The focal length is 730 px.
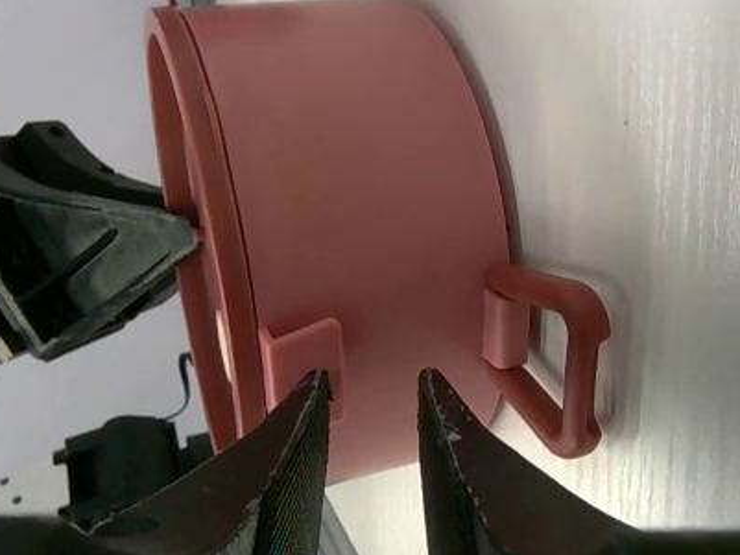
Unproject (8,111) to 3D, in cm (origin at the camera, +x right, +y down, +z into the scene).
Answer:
(-36.5, -16.8, 73.5)

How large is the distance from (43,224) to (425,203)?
19.0 cm

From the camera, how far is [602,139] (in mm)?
135

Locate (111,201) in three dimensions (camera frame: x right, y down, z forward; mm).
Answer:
(-100, -29, 283)

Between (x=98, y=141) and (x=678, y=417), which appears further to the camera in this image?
(x=98, y=141)

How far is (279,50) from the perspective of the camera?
174mm

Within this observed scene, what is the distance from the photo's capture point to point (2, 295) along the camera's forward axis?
0.289 meters

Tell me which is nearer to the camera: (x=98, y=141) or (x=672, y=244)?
(x=672, y=244)

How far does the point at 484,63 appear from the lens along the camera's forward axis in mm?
173

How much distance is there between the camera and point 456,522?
0.086 meters

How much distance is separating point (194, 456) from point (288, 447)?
0.486 meters

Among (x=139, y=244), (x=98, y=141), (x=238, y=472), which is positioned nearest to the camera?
(x=238, y=472)

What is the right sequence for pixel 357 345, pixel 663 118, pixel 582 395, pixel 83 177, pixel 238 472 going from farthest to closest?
pixel 83 177
pixel 357 345
pixel 582 395
pixel 663 118
pixel 238 472

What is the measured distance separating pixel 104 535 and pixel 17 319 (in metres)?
0.249

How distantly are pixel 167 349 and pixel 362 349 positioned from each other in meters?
0.751

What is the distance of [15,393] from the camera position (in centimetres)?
82.4

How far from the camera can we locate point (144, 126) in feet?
2.568

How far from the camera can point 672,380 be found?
12.7cm

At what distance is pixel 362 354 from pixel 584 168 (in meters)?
0.063

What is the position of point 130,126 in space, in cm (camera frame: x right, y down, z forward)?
(-25.6, -16.2, 77.8)

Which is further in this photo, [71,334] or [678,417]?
[71,334]

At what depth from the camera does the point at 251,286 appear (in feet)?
0.517

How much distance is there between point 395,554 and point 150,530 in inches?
10.50
